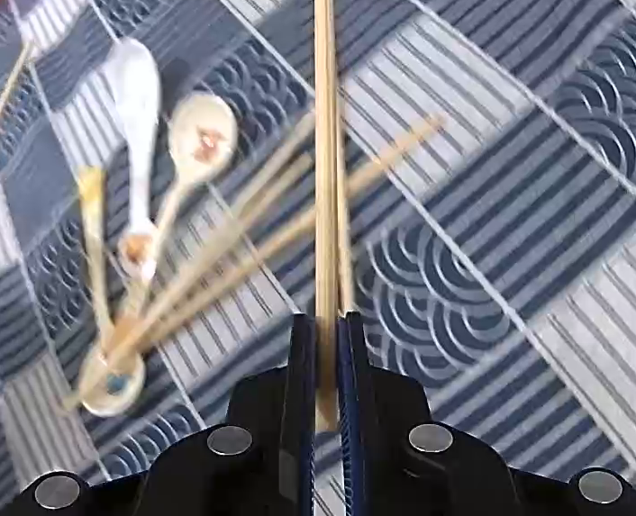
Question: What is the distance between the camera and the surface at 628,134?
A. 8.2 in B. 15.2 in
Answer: A

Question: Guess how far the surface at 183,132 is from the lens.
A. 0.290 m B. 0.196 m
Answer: A

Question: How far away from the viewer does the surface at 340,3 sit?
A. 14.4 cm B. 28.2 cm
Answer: B

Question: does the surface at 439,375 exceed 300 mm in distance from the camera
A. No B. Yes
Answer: A

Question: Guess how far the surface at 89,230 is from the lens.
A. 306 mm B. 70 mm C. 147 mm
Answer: A

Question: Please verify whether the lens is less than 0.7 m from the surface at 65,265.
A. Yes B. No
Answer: A

